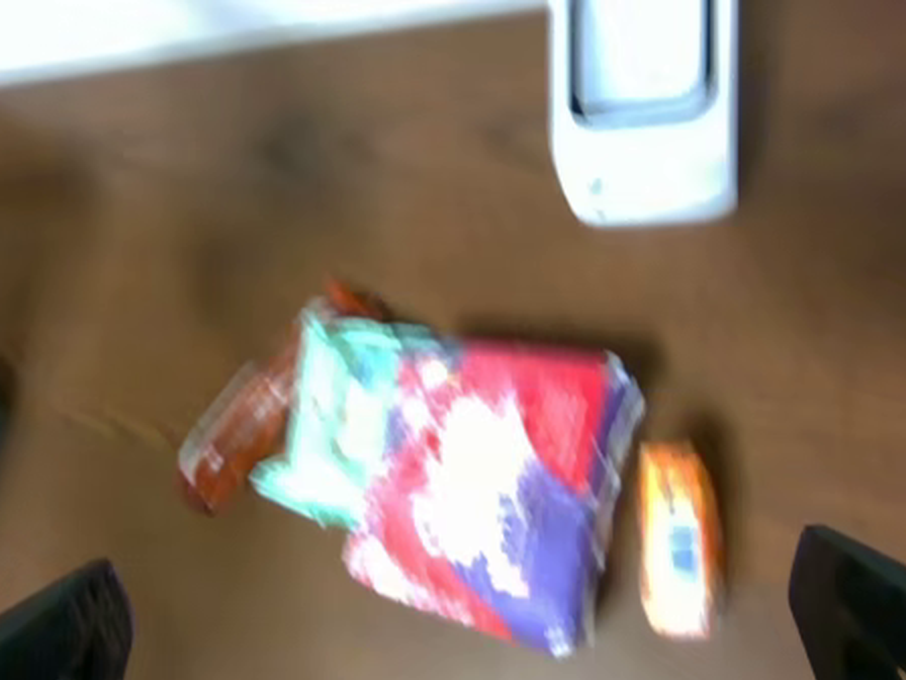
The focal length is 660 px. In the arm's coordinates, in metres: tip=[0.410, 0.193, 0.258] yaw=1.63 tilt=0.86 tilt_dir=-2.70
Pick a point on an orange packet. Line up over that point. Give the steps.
Orange packet: at (678, 498)
Spot straight below the gripper: (644, 603)
Offset right in the image ≈ 0.019 m
Offset up in the image ≈ 0.042 m
Image right, in the arm's axes = (cos(yaw), sin(yaw)) = (cos(1.63), sin(1.63)) = (-0.059, 0.998)
Image up, in the arm's axes = (-sin(yaw), cos(yaw)) = (-0.998, -0.059)
Move = offset right × image right + offset up × image up = 0.019 × (-0.059, 0.998) + 0.042 × (-0.998, -0.059) = (-0.043, 0.016) m
Target = tip + move = (0.410, 0.193) + (-0.043, 0.016) = (0.367, 0.209) m
Distance to move = √((-0.043)² + 0.016²) = 0.046 m
Lined up before the move (within 0.02 m)? 0.046 ≥ 0.02, so no
